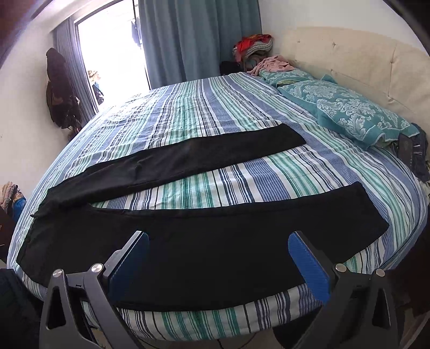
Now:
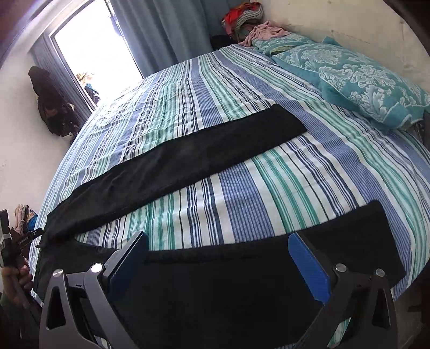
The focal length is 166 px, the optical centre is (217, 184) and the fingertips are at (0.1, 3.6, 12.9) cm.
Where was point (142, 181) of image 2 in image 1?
[173, 164]
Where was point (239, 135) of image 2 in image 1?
[256, 140]
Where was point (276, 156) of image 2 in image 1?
[285, 156]
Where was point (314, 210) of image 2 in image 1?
[315, 187]
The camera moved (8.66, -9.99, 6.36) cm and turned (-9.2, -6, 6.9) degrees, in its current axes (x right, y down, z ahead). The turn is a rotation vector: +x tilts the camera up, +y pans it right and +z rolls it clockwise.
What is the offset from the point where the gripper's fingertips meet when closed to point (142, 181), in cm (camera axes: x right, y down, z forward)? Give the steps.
Same point in image 1: (173, 164)
Lens distortion: too large to triangulate
Estimated depth ~ 33.5 cm
Right of the camera ~ -16.3 cm
Down from the camera ~ -0.6 cm
From the fingertips = (right, down, depth) - fingertips = (-16.3, -0.6, 33.5) - (0.1, 3.6, 12.9) = (-16.4, -4.2, 20.6) cm
Between the fingers? no
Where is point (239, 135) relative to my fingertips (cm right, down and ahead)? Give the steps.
Same point in image 1: (256, 140)
Lens distortion: small
With the camera's turn undone = (256, 140) rotated by (9.2, 6, -6.9) degrees = (270, 102)
Disparity in y = 102 - 135 = -33 px
Pixels from centre = 102 - 184 = -82 px
Depth = (focal length * move down - pixels from centre * move ahead) / disparity = (166 * (-9.99) - (-82) * 6.36) / (-33) = (-1658.34 - (-521.52)) / (-33) = -1136.82 / (-33) = 34.4 cm
Right of the camera ~ 4.6 cm
Down from the camera ~ -10.5 cm
From the fingertips = (right, down, depth) - fingertips = (4.6, -10.5, 34.4) - (0.1, 3.6, 12.9) = (4.5, -14.1, 21.5) cm
Between the fingers? no
